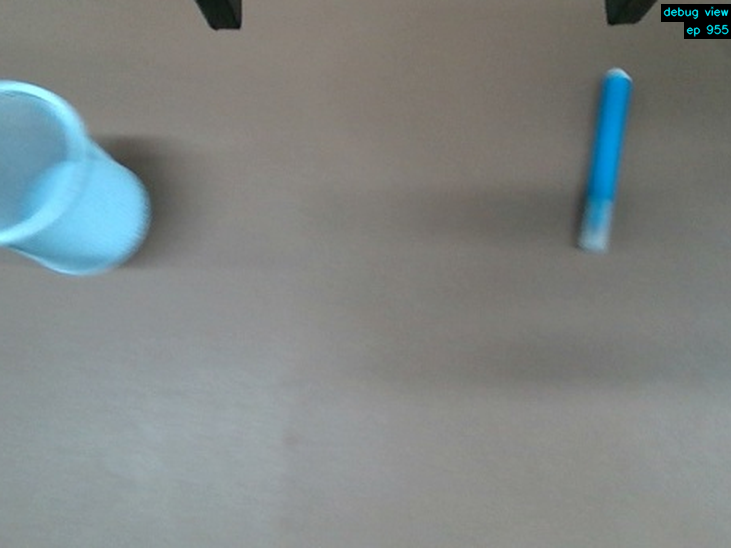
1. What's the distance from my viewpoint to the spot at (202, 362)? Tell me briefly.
The depth of the spot at (202, 362) is 389 millimetres.
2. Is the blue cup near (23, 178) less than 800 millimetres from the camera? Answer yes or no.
Yes.
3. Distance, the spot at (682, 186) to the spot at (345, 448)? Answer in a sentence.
Between the spot at (682, 186) and the spot at (345, 448), the distance is 286 millimetres.
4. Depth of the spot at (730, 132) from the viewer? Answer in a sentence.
Relative to the camera, the spot at (730, 132) sits at a depth of 422 millimetres.
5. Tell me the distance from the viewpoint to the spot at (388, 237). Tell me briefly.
The spot at (388, 237) is at a depth of 406 millimetres.
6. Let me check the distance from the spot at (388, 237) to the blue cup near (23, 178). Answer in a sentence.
Measured in 3D, the distance from the spot at (388, 237) to the blue cup near (23, 178) is 235 millimetres.
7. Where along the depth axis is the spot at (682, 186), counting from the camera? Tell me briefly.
The spot at (682, 186) sits 414 millimetres from the camera.
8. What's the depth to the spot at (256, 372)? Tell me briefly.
The spot at (256, 372) is at a depth of 388 millimetres.
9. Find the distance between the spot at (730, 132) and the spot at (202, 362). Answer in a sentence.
The vector from the spot at (730, 132) to the spot at (202, 362) has a length of 393 millimetres.
